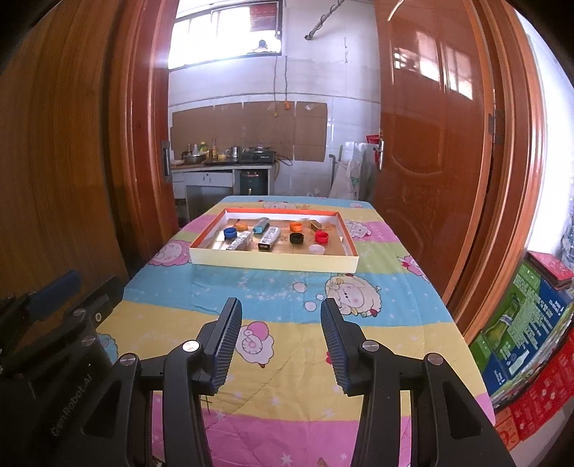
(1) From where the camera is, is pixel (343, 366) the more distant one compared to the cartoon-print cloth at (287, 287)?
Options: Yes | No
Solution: No
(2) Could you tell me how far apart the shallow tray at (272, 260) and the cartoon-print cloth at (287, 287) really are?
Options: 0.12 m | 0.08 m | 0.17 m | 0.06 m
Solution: 0.06 m
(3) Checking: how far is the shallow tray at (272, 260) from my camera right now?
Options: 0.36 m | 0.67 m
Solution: 0.36 m
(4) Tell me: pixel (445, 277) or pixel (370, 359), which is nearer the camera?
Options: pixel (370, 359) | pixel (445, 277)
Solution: pixel (370, 359)
